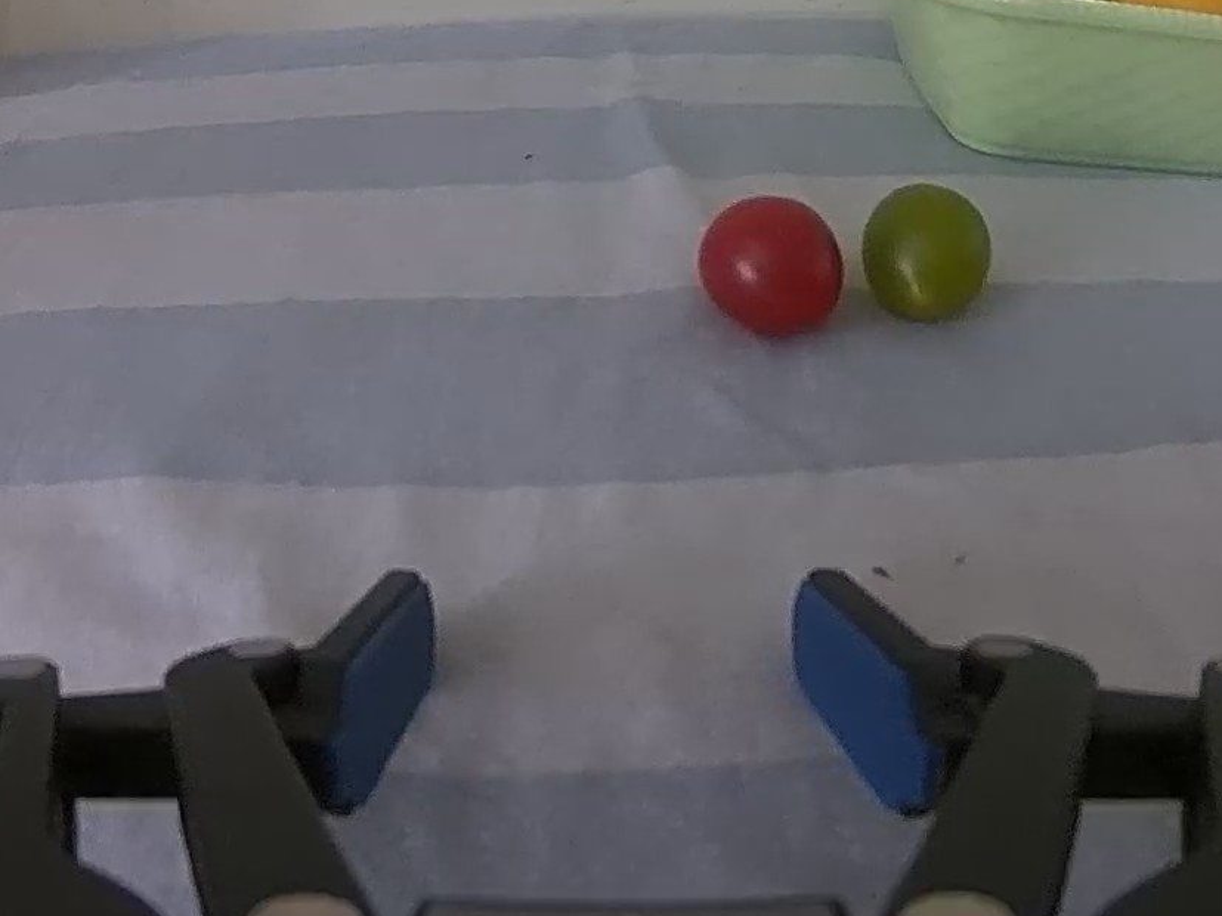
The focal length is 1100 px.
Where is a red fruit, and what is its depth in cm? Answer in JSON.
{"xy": [770, 262], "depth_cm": 22.1}
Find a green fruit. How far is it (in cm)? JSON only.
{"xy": [927, 241], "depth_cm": 22.7}
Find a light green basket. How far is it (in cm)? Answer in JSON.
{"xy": [1033, 74], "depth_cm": 29.4}
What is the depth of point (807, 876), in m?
0.130
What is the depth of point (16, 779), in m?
0.067
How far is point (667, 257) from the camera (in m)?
0.259
